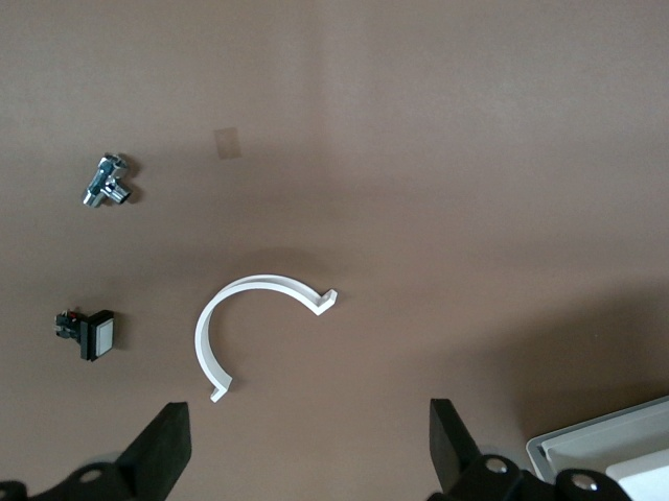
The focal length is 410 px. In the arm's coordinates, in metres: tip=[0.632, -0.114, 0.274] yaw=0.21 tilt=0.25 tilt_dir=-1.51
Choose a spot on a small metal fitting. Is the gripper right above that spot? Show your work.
Small metal fitting: at (106, 180)
Spot straight below the gripper: (337, 226)
Error right in the picture ≈ -0.232 m
Error up in the picture ≈ 0.055 m
Picture right, in the arm's axes = (cos(yaw), sin(yaw)) = (cos(0.21), sin(0.21)) = (0.978, 0.208)
Picture up, in the arm's axes = (-sin(yaw), cos(yaw)) = (-0.208, 0.978)
Move = error right × picture right + error up × picture up = -0.232 × (0.978, 0.208) + 0.055 × (-0.208, 0.978) = (-0.238, 0.006) m
Goal = tip + move = (0.632, -0.114) + (-0.238, 0.006) = (0.394, -0.108) m
Length of the move = √((-0.238)² + 0.006²) = 0.238 m
Lined up (within 0.02 m)? 0.238 ≥ 0.02, so no
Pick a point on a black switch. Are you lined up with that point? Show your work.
Black switch: at (89, 332)
Spot straight below the gripper: (337, 226)
Error right in the picture ≈ -0.275 m
Error up in the picture ≈ -0.109 m
Picture right, in the arm's axes = (cos(yaw), sin(yaw)) = (cos(0.21), sin(0.21)) = (0.978, 0.208)
Picture up, in the arm's axes = (-sin(yaw), cos(yaw)) = (-0.208, 0.978)
Move = error right × picture right + error up × picture up = -0.275 × (0.978, 0.208) + (-0.109) × (-0.208, 0.978) = (-0.246, -0.164) m
Goal = tip + move = (0.632, -0.114) + (-0.246, -0.164) = (0.386, -0.278) m
Length of the move = √((-0.246)² + (-0.164)²) = 0.296 m
Lined up (within 0.02 m)? 0.296 ≥ 0.02, so no
